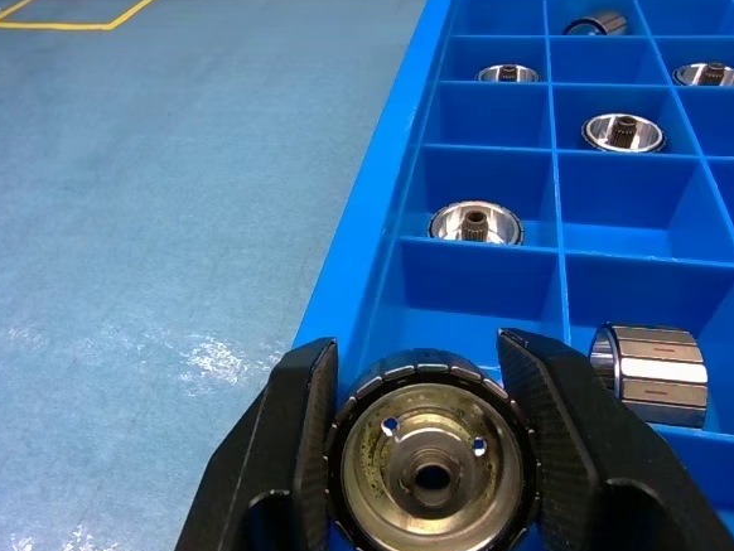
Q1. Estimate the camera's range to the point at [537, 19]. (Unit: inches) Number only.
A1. 11.9

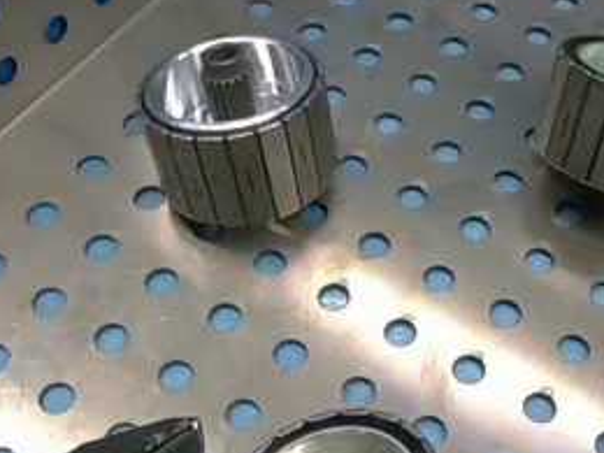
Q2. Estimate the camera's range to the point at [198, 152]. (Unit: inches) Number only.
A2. 7.5

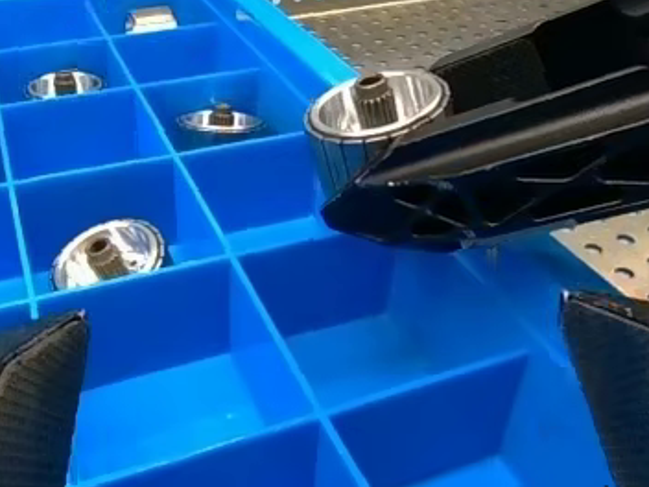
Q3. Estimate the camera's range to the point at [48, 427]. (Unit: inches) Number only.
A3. 3.3

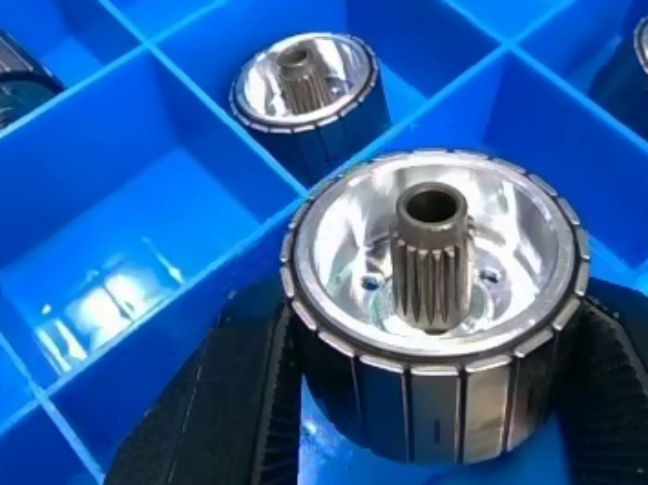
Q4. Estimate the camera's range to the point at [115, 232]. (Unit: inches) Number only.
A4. 7.0

